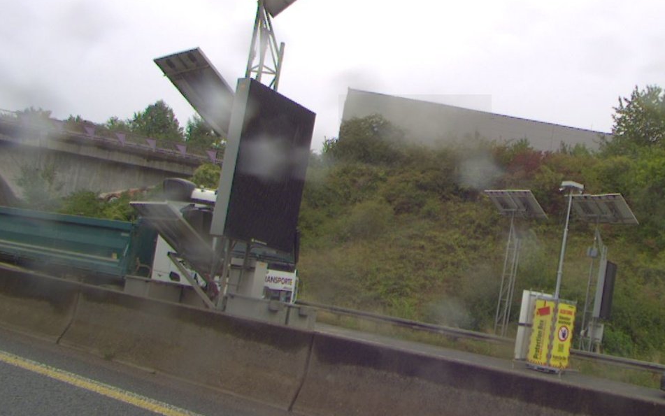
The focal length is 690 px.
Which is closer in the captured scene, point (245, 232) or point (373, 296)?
point (245, 232)

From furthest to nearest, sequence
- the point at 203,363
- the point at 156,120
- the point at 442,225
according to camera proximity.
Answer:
1. the point at 156,120
2. the point at 442,225
3. the point at 203,363

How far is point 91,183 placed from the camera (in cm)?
5537

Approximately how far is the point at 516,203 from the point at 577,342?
5.92 m

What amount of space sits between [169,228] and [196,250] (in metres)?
0.47

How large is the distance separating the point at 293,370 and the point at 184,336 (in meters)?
1.71

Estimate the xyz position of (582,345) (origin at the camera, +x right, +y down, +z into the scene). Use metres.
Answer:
(9.45, 4.96, 24.90)

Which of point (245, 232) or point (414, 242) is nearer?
point (245, 232)

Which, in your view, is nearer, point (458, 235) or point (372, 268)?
point (372, 268)

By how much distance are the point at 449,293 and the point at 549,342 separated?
7939 mm

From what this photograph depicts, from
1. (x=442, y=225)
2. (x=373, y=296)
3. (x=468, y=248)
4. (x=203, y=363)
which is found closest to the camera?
(x=203, y=363)

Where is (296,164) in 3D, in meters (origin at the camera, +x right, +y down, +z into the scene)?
(-0.49, -0.59, 10.23)

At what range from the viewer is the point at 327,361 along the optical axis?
6.97m

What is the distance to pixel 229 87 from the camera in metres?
10.3

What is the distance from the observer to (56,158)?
55706mm

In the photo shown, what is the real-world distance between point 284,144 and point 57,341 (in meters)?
3.89

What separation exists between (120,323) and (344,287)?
26.4 metres

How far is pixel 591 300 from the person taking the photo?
81.6 ft

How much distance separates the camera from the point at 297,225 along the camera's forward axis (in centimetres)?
1027

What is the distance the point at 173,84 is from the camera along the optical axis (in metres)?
11.3

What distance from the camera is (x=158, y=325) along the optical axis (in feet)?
28.1

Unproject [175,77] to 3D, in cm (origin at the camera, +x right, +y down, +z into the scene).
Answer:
(-236, -190, 1122)

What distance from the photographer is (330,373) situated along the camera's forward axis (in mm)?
6871
